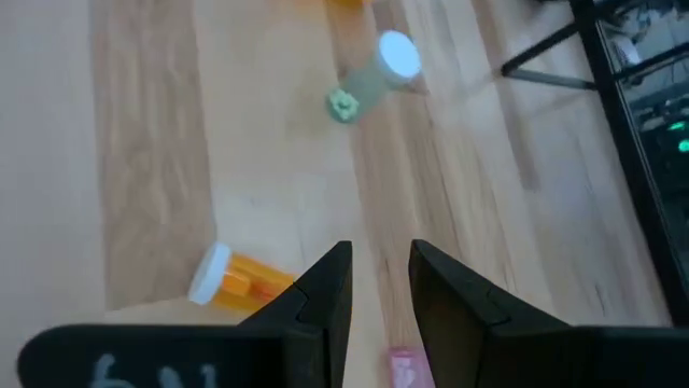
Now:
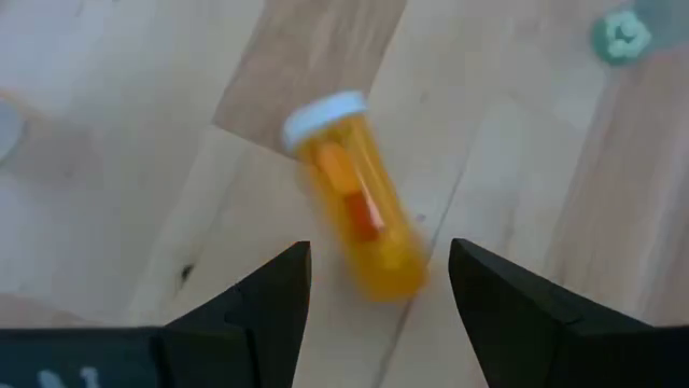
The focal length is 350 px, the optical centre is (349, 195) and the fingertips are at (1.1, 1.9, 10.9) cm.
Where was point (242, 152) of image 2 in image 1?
[147, 314]
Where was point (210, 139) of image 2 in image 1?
[113, 322]
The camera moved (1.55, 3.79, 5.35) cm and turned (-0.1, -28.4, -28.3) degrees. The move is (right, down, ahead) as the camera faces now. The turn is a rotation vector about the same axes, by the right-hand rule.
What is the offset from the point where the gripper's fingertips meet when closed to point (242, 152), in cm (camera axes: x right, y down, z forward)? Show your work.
Same point in image 1: (147, 314)
Lens distortion: small
Corrected for the turn = (147, 314) rotated by (0.1, 28.4, 28.3) degrees = (308, 240)
Disparity in y = 240 - 152 = 88 px
Pixels from centre = 240 - 195 = 45 px
Depth = (focal length × move down - pixels from centre × move ahead) / disparity = (350 × 3.79 - 45 × 5.35) / 88 = (1326.5 - 240.75) / 88 = 1085.75 / 88 = 12.3 cm
Right of the camera = (x - centre x) × depth / focal length = (242 - 349) × 12.3 / 350 = -3.8 cm
Down from the camera = (y - centre y) × depth / focal length = (152 - 195) × 12.3 / 350 = -1.5 cm
From the fingertips = (right, down, depth) - fingertips = (-3.8, -1.5, 12.3) - (1.1, 1.9, 10.9) = (-4.9, -3.4, 1.4) cm
Between the fingers? no
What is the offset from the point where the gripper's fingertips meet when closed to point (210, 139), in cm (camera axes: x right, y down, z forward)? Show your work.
Same point in image 1: (113, 322)
Lens distortion: small
Corrected for the turn = (113, 322) rotated by (0.1, 28.4, 28.3) degrees = (285, 232)
Disparity in y = 232 - 139 = 93 px
Pixels from centre = 232 - 195 = 37 px
Depth = (focal length × move down - pixels from centre × move ahead) / disparity = (350 × 3.79 - 37 × 5.35) / 93 = (1326.5 - 197.95) / 93 = 1128.55 / 93 = 12.1 cm
Right of the camera = (x - centre x) × depth / focal length = (210 - 349) × 12.1 / 350 = -4.8 cm
Down from the camera = (y - centre y) × depth / focal length = (139 - 195) × 12.1 / 350 = -1.9 cm
From the fingertips = (right, down, depth) - fingertips = (-4.8, -1.9, 12.1) - (1.1, 1.9, 10.9) = (-5.9, -3.8, 1.2) cm
Between the fingers? no
